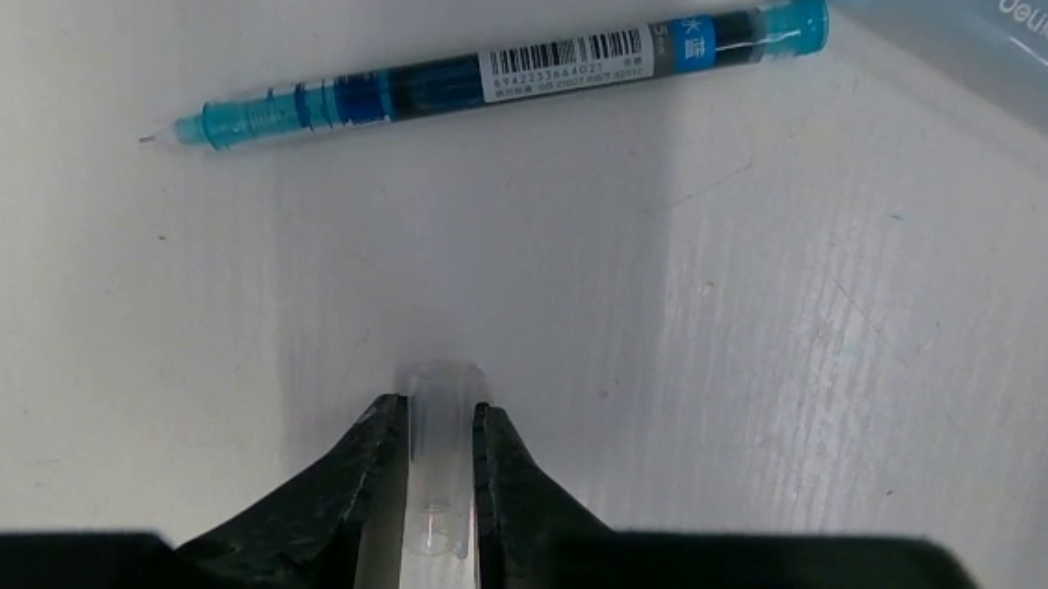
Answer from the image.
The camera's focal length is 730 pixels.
Taking its longest dimension, the blue pen measures about 12.1 cm.
